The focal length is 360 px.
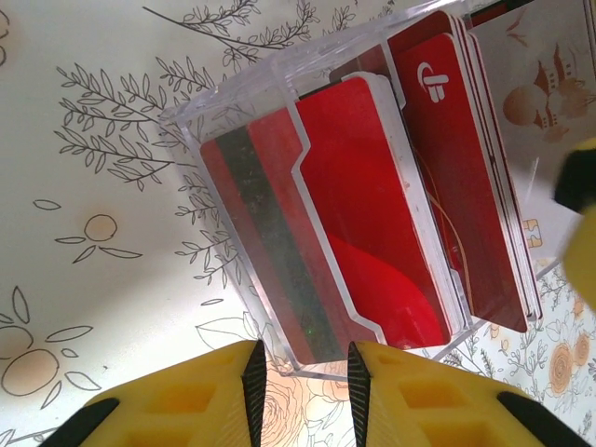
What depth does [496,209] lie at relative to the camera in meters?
0.093

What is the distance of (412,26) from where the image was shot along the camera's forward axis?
0.089 meters

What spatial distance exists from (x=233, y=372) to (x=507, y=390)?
0.051m

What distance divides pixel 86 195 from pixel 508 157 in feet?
0.443

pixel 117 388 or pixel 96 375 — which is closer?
pixel 117 388

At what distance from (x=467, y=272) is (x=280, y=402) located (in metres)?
0.086

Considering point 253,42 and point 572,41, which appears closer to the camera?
point 572,41

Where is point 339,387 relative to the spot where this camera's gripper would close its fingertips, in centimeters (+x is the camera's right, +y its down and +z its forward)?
(1.5, 3.7, 6.3)

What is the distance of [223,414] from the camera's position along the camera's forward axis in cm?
5.8

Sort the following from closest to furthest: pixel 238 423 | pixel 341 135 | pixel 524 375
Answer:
pixel 238 423 → pixel 341 135 → pixel 524 375

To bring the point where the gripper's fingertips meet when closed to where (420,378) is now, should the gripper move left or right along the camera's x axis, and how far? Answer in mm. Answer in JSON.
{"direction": "right", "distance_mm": 21}

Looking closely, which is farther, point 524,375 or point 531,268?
point 524,375

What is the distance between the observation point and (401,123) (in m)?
0.098

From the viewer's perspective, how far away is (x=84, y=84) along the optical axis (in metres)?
0.104

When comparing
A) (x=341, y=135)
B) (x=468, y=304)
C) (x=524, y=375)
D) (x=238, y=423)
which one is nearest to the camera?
(x=238, y=423)

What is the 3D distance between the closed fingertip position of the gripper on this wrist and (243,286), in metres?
0.046

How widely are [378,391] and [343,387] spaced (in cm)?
10.3

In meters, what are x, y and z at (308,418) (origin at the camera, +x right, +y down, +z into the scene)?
(0.003, 0.080, 0.148)

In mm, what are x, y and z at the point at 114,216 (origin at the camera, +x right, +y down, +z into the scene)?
(-56, -2, 108)

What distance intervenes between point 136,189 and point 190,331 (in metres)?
0.050

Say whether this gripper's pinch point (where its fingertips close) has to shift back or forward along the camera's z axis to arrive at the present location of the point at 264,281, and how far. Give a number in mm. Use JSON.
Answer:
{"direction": "forward", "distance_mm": 36}

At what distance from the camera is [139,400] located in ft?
0.203

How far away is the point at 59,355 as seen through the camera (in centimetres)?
10.1

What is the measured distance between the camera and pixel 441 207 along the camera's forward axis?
10.7 centimetres

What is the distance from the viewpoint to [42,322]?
0.099m

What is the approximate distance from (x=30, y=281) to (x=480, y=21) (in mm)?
152

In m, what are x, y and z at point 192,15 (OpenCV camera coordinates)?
(-0.037, -0.070, 0.120)
